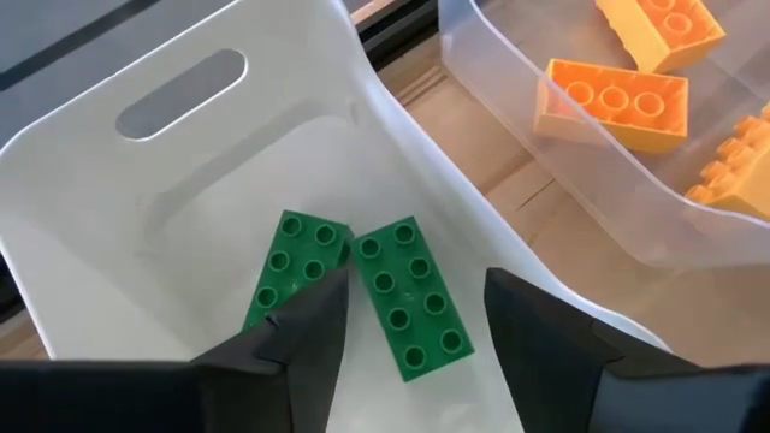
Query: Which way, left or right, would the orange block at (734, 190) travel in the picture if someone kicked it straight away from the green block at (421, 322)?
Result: Right.
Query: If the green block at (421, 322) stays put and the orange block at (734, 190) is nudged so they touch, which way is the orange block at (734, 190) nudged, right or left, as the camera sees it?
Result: Left.
